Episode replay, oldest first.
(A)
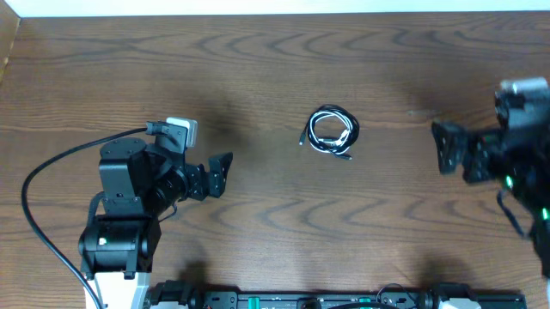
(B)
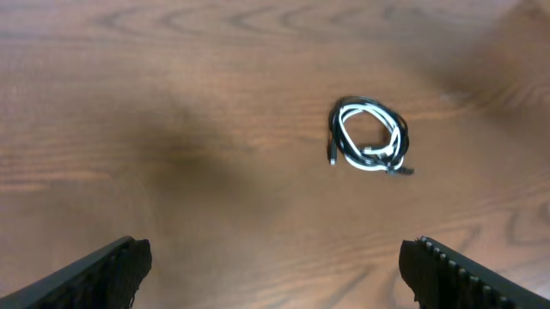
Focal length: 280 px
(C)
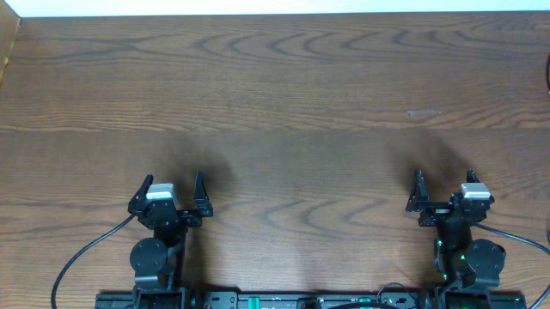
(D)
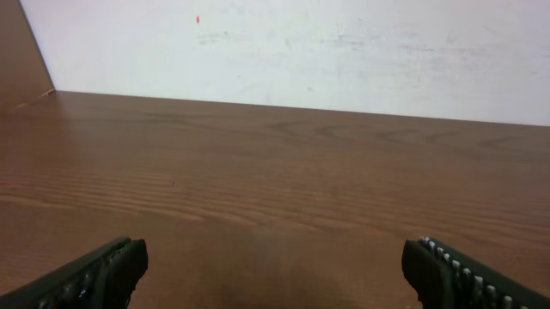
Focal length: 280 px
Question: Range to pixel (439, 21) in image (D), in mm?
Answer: Estimated at 507mm.

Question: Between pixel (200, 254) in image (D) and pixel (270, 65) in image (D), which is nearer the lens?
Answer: Pixel (200, 254) in image (D) is nearer.

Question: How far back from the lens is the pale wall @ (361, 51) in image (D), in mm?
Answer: Around 543mm.

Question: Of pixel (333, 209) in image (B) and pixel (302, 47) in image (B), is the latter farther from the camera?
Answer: Yes.

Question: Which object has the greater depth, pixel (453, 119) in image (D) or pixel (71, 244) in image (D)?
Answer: Pixel (453, 119) in image (D) lies farther out.

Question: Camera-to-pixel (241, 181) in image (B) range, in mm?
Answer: About 353mm from the camera.

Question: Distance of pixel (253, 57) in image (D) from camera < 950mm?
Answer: Yes.

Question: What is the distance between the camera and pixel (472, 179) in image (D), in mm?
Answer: Estimated at 418mm.

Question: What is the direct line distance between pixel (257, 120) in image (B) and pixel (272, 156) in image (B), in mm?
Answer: Best guess: 59mm.

